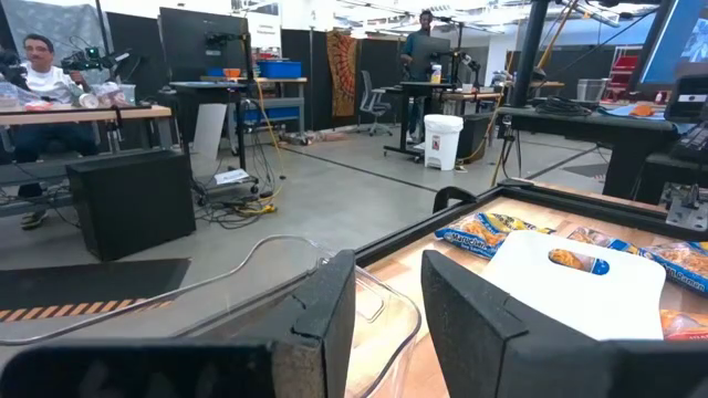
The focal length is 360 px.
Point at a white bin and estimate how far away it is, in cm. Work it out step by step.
Pixel: (444, 125)
Opposite edges: (426, 142), (457, 142)
Size in the image = 457 − 426 = 31 px
True size ≈ 37.5 cm
Depth = focal length × true size ÷ size in the image = 360 × 37.5 ÷ 31 = 435.5 cm
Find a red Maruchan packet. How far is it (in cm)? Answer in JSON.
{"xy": [684, 325], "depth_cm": 32.6}
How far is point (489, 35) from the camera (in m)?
5.065
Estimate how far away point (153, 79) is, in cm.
280.8
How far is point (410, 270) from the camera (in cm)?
47.6
